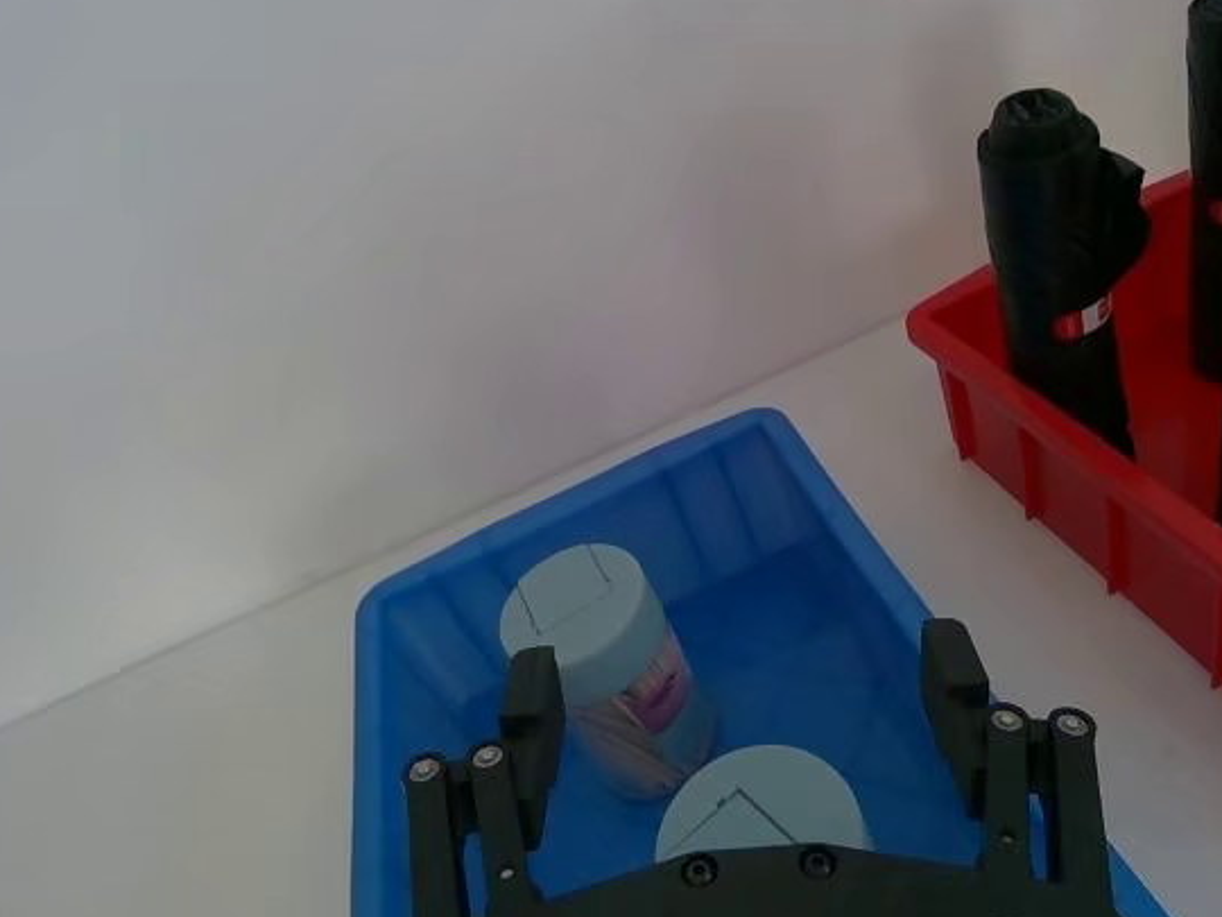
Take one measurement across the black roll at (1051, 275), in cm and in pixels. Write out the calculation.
Real size ~ 4.0 cm
Edge pixels: (998, 281), (1126, 268)
Size in the image = sqrt((1126 - 998)**2 + (281 - 268)**2) = 129 px
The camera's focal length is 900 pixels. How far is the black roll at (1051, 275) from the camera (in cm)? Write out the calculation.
Distance from the camera = focal length * real size / size in the image = 900 * 4.0 / 129 = 27.9 cm
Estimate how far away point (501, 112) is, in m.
0.376
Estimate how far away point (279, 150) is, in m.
0.355
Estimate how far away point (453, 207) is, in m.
0.387
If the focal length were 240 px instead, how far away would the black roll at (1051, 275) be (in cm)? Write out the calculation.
Distance from the camera = focal length * real size / size in the image = 240 * 4.0 / 129 = 7.4 cm
